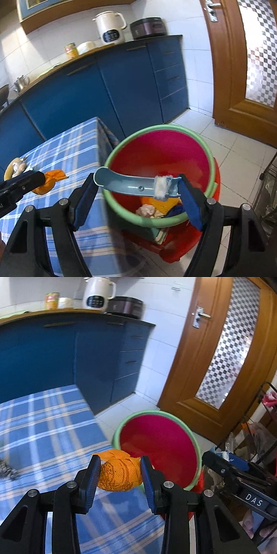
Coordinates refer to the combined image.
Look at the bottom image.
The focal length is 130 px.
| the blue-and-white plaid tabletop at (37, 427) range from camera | 229 mm. |
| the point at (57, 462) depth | 192 mm. |
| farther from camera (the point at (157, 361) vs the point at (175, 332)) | The point at (157, 361). |
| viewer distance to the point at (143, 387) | 1420 mm. |
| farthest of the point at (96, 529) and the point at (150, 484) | The point at (96, 529). |
